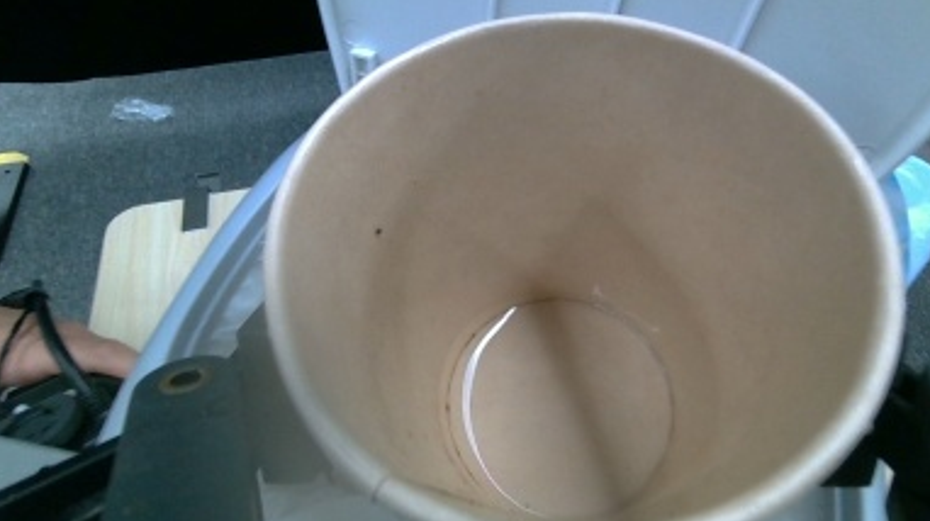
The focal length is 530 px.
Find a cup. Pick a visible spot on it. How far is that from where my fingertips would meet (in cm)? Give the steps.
Where the fingertips would meet: at (537, 273), depth ≈ 11.2 cm
Cup: at (575, 271), depth ≈ 16.1 cm
Ahead = object depth − fingertip depth = 16.1 − 11.2 = 4.9 cm
Right of the fingertips ≈ 1.6 cm
Down from the fingertips ≈ 0.3 cm
Distance = √(ahead² + right² + down²) = √(4.9² + 1.6² + 0.3²) = 5.2 cm
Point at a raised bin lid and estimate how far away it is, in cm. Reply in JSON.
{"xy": [712, 15], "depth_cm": 13.1}
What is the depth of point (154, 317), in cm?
39.6
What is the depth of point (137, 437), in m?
0.06
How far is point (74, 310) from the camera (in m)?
1.09
